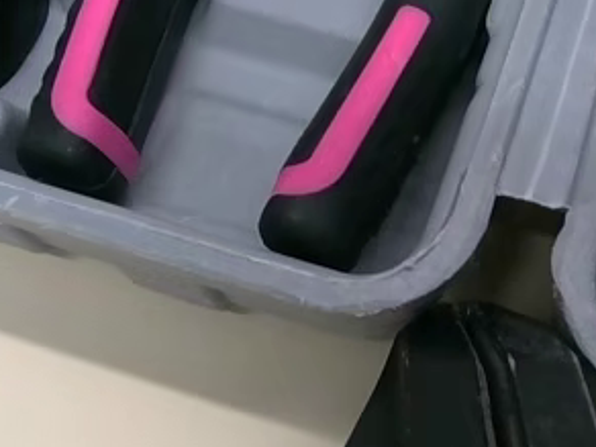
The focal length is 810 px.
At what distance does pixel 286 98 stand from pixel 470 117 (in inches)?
1.10

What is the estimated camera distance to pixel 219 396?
9.7 centimetres

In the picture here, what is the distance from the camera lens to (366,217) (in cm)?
8.8

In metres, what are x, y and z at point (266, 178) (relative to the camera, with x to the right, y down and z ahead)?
(-0.004, -0.006, 0.106)

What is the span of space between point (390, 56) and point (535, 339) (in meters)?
0.04

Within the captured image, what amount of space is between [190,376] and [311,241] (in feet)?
0.08

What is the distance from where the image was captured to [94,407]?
99 mm

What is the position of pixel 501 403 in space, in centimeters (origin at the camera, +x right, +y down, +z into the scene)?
(1.9, 1.7, 7.1)

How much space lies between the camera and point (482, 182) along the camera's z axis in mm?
85

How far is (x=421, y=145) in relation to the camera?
94mm

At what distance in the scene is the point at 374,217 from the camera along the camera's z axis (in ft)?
0.29

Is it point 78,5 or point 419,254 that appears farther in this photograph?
point 78,5

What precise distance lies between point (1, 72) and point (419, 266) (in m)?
0.07

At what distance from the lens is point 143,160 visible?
0.11 meters

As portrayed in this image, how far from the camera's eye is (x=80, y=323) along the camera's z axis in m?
0.10

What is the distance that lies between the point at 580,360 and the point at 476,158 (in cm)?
2.4

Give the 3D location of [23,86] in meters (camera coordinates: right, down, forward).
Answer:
(-0.038, -0.019, 0.118)

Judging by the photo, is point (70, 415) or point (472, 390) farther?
point (70, 415)

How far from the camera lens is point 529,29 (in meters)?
0.09
